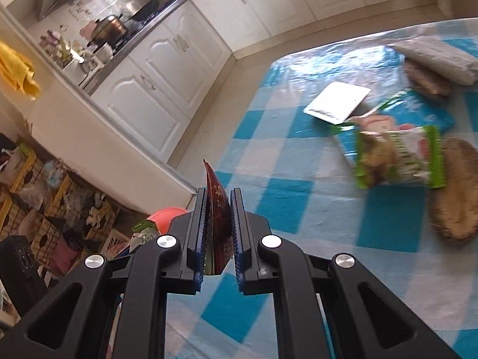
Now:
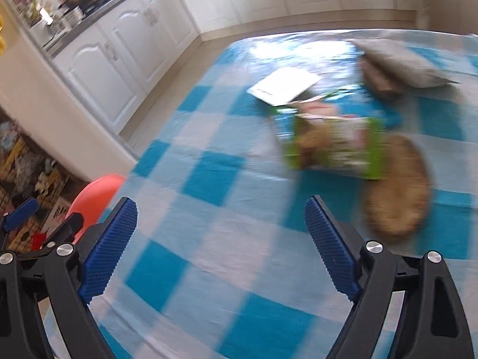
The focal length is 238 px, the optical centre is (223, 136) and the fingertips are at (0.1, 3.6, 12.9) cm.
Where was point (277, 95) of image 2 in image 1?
[334, 113]
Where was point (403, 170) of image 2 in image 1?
[462, 173]
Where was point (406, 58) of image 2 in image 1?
[448, 55]
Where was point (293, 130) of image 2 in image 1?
[356, 148]
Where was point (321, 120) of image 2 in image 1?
[383, 136]
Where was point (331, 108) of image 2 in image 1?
[387, 120]
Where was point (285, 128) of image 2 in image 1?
[347, 147]
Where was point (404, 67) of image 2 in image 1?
[450, 67]
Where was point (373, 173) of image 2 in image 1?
[437, 182]
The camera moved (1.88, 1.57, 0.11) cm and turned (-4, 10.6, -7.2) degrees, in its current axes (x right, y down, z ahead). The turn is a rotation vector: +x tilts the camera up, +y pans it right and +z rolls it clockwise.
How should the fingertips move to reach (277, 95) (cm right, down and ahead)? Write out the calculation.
Match in image 1: (334, 113)
Lens distortion: too large to triangulate
Depth by eye: about 26.4 cm
Right of the camera: about 6.2 cm
Down from the camera: about -4.7 cm
From the fingertips = (right, down, depth) - fingertips = (6.2, -4.7, 26.4) - (0.1, 3.6, 12.9) = (6.1, -8.3, 13.5) cm
Between the fingers? no
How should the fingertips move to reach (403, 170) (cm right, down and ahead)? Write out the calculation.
Match in image 1: (462, 173)
Lens distortion: too large to triangulate
Depth by eye: about 14.2 cm
Right of the camera: about 13.8 cm
Down from the camera: about 2.6 cm
From the fingertips = (right, down, depth) - fingertips = (13.8, 2.6, 14.2) - (0.1, 3.6, 12.9) = (13.7, -1.0, 1.3) cm
Between the fingers? no
